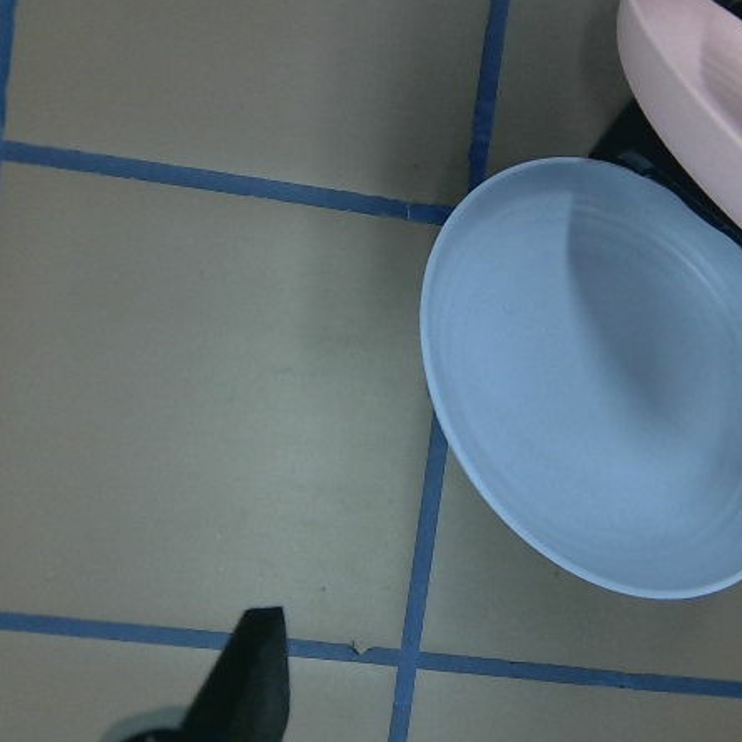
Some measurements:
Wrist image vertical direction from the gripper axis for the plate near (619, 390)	Up.
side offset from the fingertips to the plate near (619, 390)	6.3 centimetres to the right.
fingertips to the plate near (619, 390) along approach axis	21.4 centimetres.
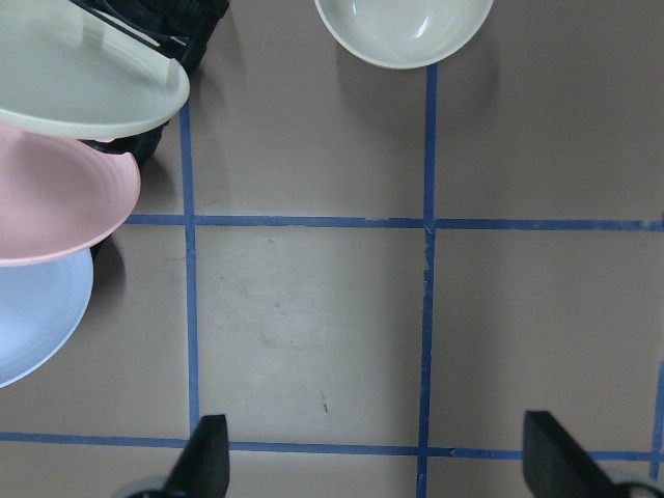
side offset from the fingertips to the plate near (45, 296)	29.0 centimetres to the left.
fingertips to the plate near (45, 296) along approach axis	29.4 centimetres.
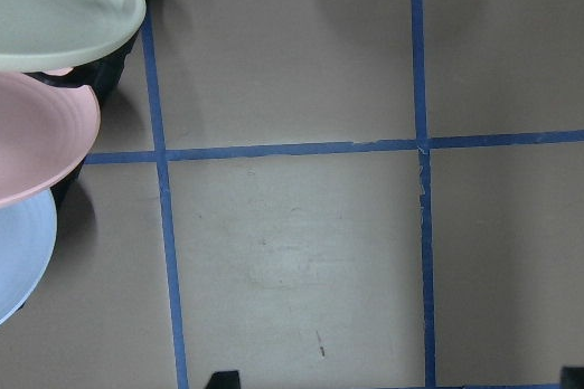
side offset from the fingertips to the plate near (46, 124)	27.4 centimetres to the left.
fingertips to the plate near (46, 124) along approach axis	28.2 centimetres.
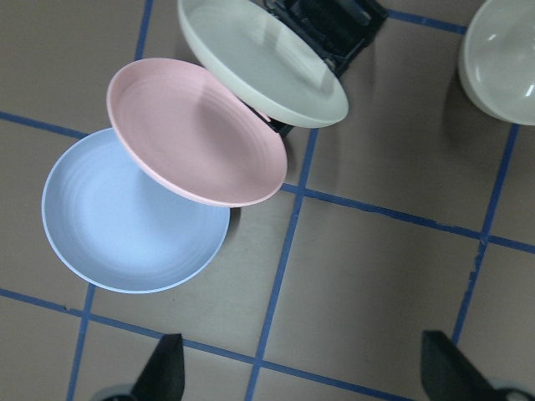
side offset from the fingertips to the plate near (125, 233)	18.5 centimetres to the left.
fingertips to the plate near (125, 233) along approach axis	29.8 centimetres.
